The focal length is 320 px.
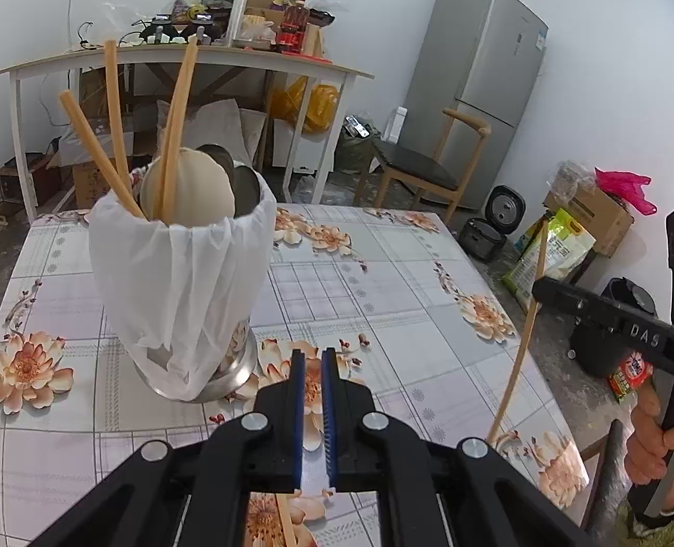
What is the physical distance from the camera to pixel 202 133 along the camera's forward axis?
1.216 m

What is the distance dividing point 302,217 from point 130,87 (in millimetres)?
1851

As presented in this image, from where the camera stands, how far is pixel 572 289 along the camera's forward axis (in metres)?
0.171

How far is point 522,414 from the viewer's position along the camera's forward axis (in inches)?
12.43

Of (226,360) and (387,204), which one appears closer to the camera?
(226,360)

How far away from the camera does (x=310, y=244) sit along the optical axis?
0.453 metres

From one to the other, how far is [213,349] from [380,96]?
7.715 feet

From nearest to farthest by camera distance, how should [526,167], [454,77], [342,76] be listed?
[342,76] < [454,77] < [526,167]

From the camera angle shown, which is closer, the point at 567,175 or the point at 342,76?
the point at 342,76

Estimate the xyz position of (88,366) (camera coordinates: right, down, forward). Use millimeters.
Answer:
(-223, 84, 215)

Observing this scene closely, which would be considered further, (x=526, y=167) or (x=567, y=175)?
(x=526, y=167)

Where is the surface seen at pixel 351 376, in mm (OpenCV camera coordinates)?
(16, 101, 303)

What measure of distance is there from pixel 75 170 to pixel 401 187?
196.7cm

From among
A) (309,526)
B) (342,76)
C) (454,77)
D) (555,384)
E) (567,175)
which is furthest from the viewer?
(454,77)

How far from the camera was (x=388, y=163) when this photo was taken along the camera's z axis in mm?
1148

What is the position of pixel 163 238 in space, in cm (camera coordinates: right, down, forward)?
(-8.3, -1.8, 13.7)

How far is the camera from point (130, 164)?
979 mm

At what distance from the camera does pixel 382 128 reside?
87.63 inches

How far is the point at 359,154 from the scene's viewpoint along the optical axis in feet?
6.411

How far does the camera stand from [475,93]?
1598mm

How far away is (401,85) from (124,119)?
188.8cm

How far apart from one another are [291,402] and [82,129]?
0.142 m

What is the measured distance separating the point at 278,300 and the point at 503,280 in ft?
5.088
